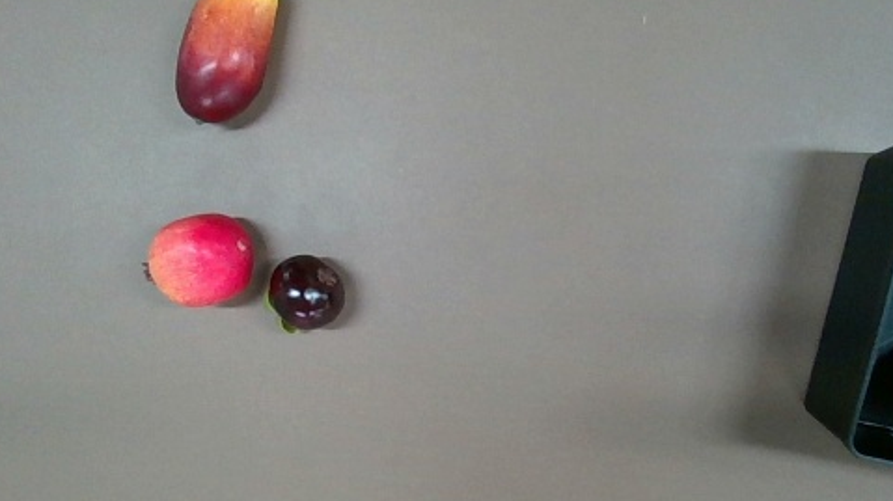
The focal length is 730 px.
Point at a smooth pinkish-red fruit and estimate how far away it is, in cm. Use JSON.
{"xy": [200, 256], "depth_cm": 55.1}
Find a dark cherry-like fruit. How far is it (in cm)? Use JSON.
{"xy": [304, 297], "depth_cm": 56.8}
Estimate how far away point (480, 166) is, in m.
0.599
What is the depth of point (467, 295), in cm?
61.2
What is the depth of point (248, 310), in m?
0.621
